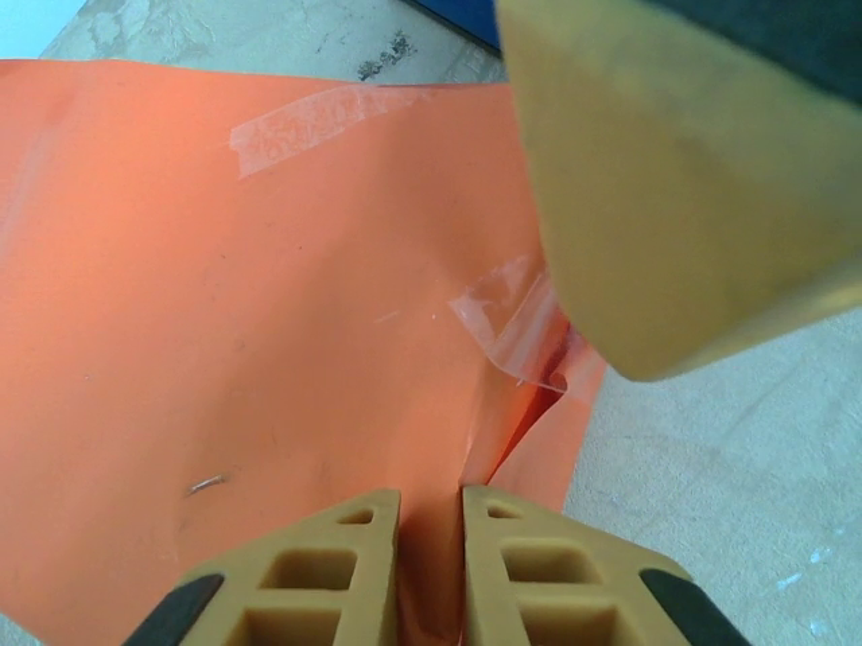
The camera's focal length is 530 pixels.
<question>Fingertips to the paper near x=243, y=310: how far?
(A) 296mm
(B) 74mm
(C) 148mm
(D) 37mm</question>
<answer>(B)</answer>
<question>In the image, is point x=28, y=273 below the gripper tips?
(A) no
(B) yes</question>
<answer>(A)</answer>
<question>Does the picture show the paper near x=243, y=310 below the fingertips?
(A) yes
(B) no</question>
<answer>(B)</answer>
